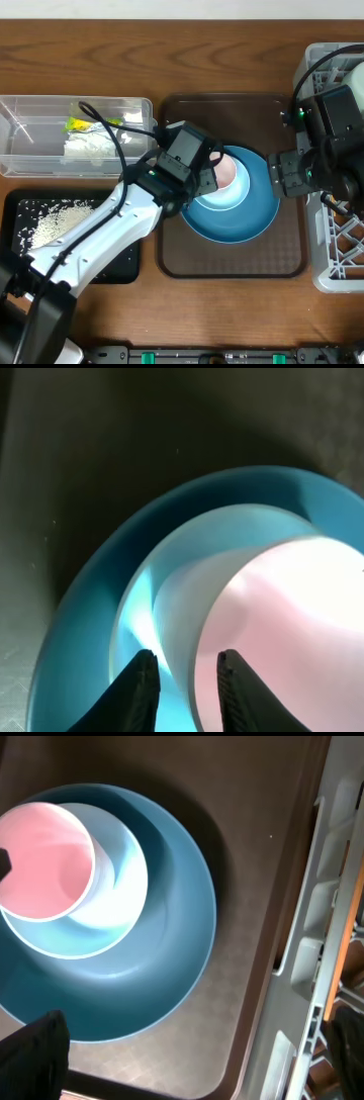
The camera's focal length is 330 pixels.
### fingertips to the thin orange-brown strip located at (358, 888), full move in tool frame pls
Head 10.1 centimetres to the right, 0.4 centimetres up and 11.9 centimetres forward.

